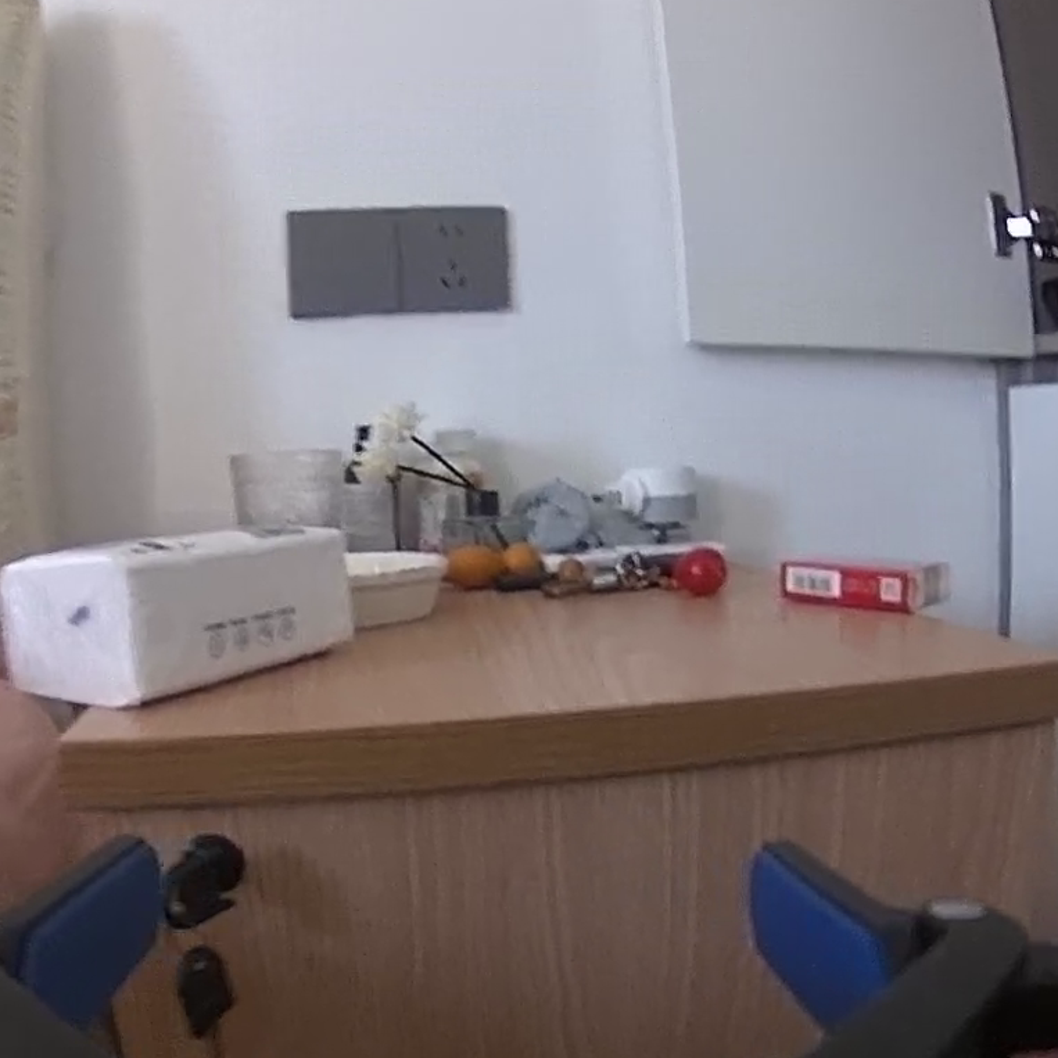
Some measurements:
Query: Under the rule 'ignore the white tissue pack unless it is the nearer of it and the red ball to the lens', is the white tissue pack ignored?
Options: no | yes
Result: no
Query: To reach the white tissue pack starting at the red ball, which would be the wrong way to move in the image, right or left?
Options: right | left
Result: right
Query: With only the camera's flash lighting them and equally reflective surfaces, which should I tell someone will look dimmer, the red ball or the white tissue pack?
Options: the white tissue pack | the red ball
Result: the red ball
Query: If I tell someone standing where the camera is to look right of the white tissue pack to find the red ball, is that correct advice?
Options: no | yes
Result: yes
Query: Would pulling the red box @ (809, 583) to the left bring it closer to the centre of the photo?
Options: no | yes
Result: yes
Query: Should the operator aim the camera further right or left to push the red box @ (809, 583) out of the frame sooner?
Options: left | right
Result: left
